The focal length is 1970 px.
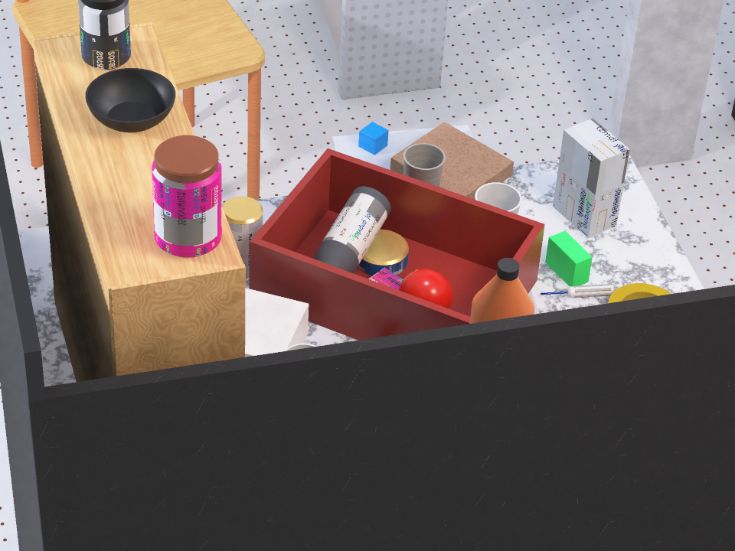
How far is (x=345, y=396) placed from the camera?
2481 mm

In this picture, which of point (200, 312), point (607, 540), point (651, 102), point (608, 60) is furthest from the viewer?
point (608, 60)

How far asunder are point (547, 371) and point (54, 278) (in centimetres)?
84.4

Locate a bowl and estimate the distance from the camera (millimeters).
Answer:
(130, 99), 2622 millimeters

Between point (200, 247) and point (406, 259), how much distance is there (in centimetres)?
79.1

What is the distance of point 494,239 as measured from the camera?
3118 millimetres

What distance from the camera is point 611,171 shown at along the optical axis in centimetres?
315.1

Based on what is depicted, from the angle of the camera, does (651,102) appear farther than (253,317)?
Yes

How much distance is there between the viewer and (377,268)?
122.53 inches

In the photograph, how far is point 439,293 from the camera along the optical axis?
2977 millimetres

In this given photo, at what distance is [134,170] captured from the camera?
99.35 inches

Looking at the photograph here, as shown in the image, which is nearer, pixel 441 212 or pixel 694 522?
pixel 694 522

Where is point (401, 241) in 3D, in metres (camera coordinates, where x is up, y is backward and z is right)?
(0.054, -3.145, 0.054)

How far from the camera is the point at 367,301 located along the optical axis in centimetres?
296.6

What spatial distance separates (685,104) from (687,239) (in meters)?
0.327

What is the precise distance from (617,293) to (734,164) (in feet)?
5.567

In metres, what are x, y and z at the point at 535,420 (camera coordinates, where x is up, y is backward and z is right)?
(-0.192, -2.606, 0.222)

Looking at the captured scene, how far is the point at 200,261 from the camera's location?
240.2 centimetres
